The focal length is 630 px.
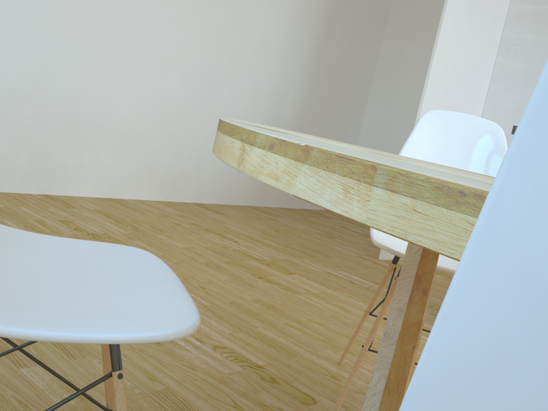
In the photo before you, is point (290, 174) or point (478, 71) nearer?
point (290, 174)

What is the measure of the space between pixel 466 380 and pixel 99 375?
158 centimetres

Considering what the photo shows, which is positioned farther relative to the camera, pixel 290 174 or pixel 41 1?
pixel 41 1

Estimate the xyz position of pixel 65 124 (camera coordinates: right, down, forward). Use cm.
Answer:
(-123, -47, 362)

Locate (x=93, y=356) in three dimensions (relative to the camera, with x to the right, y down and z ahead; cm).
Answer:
(-50, 41, 175)

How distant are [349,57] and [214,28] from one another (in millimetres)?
1726

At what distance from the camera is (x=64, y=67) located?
3.51m

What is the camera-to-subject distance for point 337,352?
7.43ft

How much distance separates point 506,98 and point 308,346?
3.14m

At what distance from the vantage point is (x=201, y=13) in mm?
4174

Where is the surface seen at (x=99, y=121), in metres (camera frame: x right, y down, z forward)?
(-1.08, -0.52, 3.79)

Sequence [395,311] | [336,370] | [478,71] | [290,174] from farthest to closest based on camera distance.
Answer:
1. [478,71]
2. [336,370]
3. [395,311]
4. [290,174]

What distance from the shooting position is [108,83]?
377 cm

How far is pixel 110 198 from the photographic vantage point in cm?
402

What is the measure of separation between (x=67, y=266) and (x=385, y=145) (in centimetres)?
518

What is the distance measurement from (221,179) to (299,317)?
2.38 meters

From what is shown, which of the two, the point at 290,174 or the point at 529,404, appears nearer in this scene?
the point at 529,404

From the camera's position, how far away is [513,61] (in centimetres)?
462

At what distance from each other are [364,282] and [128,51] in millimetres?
1985

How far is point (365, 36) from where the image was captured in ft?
18.8

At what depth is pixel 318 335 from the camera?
2391 millimetres

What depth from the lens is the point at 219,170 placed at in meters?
4.74

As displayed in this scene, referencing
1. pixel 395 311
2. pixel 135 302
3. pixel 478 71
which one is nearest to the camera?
pixel 135 302
